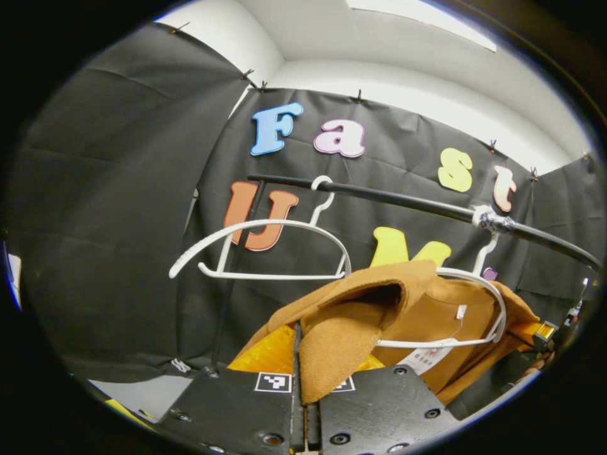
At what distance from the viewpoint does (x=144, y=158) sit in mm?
543

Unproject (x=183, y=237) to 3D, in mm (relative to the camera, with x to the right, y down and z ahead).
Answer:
(-543, 49, 791)

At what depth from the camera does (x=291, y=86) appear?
35.08 inches

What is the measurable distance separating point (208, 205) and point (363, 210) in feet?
2.04

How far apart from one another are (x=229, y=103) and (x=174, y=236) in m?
0.79

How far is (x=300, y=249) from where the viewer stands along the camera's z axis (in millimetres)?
685

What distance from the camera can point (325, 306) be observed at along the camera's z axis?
131mm

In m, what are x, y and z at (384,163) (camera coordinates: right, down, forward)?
(0.318, -0.288, 0.706)

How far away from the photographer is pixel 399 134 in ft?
2.35

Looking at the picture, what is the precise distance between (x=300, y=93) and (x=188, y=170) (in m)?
0.73

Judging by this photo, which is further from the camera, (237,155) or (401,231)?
(237,155)

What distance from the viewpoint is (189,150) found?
2.299 ft

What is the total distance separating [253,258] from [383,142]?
29.25 inches

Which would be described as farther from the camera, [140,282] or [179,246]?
[179,246]

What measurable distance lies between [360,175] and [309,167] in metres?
0.20

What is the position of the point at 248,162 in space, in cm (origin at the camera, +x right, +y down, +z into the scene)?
(-23.8, -31.9, 80.5)

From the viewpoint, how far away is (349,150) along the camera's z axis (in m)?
0.74

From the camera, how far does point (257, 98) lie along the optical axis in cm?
86.2

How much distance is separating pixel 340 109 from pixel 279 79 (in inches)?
20.96

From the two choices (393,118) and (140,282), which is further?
(393,118)

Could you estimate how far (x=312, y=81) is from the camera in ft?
2.86
